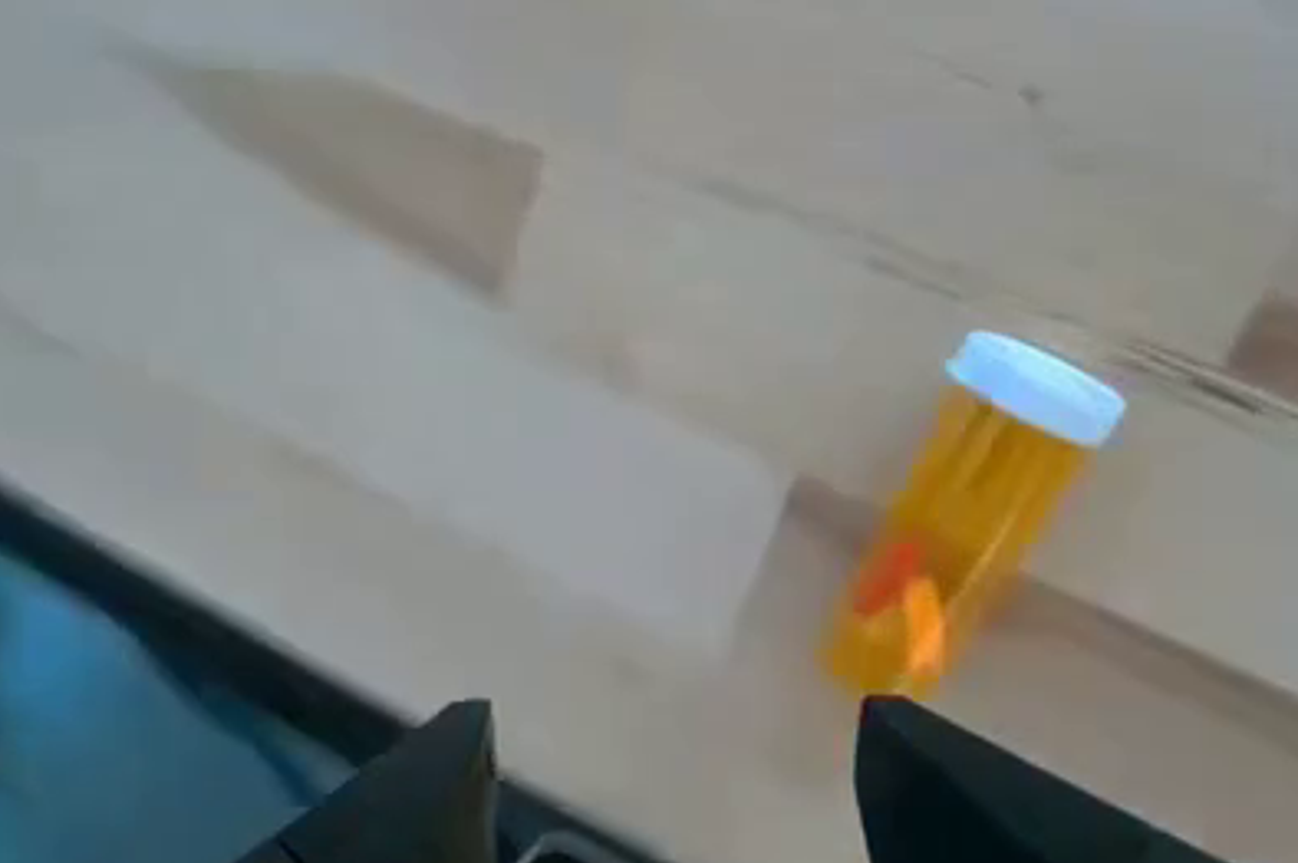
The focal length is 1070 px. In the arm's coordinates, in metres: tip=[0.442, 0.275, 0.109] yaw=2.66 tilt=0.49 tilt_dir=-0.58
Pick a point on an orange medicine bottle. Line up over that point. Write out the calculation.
Orange medicine bottle: pixel (1026, 413)
Where the gripper would land: (899, 516)
Offset right in the picture ≈ 0.020 m
Offset up in the picture ≈ 0.020 m
Picture right, in the arm's axes = (cos(yaw), sin(yaw)) = (cos(2.66), sin(2.66)) = (-0.886, 0.463)
Picture up, in the arm's axes = (-sin(yaw), cos(yaw)) = (-0.463, -0.886)
Move = offset right × picture right + offset up × picture up = 0.020 × (-0.886, 0.463) + 0.020 × (-0.463, -0.886) = (-0.027, -0.008) m
Goal = tip + move = (0.442, 0.275) + (-0.027, -0.008) = (0.415, 0.267) m
Distance to move = √((-0.027)² + (-0.008)²) = 0.028 m
Lined up already (within 0.02 m)? 0.028 ≥ 0.02, so no
